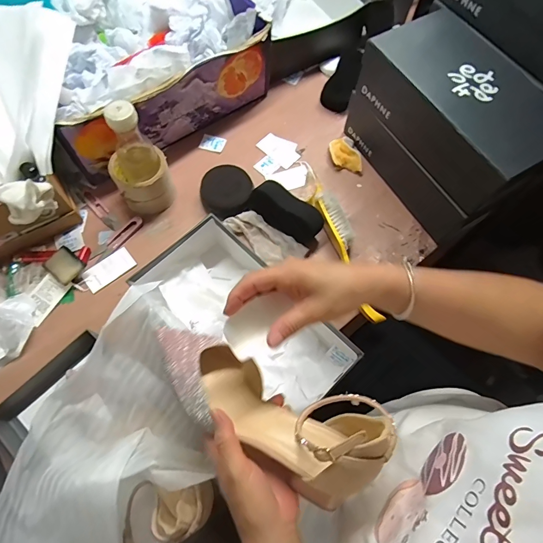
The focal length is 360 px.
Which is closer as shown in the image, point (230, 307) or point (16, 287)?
point (230, 307)

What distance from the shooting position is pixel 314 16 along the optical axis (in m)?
0.848

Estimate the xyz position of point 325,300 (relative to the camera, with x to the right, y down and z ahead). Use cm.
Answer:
(5.0, 2.7, 33.8)

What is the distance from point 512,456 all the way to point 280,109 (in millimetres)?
669

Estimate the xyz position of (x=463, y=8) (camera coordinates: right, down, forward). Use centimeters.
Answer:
(29.4, -40.2, 55.8)

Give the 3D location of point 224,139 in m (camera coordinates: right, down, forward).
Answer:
(-0.089, -0.252, 0.696)

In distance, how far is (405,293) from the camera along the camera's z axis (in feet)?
1.152

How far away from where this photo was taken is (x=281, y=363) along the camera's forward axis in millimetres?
528

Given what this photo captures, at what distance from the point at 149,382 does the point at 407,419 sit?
0.313 m

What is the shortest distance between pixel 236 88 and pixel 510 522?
0.694 m

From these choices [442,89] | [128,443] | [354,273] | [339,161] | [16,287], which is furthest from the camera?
[339,161]

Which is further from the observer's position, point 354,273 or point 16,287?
point 16,287

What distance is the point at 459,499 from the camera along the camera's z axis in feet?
0.824

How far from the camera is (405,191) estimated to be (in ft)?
2.233

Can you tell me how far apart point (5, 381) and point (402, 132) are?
2.281ft

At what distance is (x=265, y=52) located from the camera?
648 mm

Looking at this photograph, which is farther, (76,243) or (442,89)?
(76,243)

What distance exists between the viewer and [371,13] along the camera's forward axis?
0.742 meters

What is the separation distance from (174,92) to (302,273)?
421 mm

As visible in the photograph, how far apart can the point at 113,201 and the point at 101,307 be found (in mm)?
191

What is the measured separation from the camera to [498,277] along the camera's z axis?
1.199 ft

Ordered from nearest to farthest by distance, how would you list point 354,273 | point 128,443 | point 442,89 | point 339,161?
point 354,273 → point 128,443 → point 442,89 → point 339,161

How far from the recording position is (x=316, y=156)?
68.4cm
